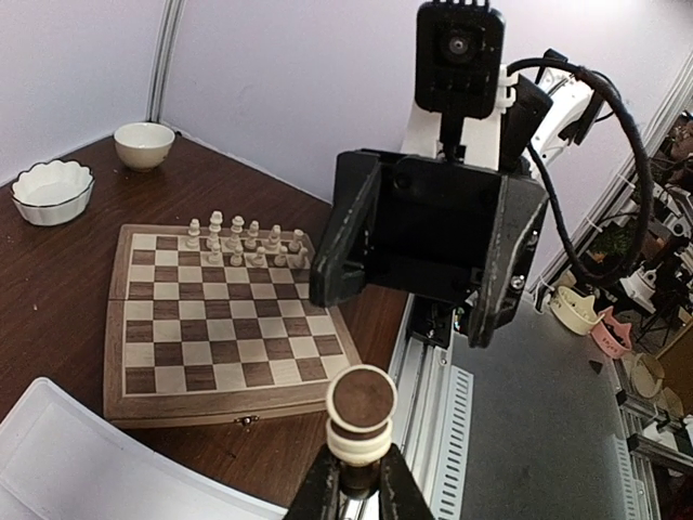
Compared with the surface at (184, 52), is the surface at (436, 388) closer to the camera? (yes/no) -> yes
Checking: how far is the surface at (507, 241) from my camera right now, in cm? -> 11.7 cm
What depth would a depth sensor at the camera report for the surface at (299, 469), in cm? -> 32.1 cm
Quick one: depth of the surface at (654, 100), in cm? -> 48.0 cm
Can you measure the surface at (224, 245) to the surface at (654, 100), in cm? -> 80.5 cm
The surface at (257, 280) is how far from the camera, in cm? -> 45.9 cm
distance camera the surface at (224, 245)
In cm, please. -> 48.6 cm
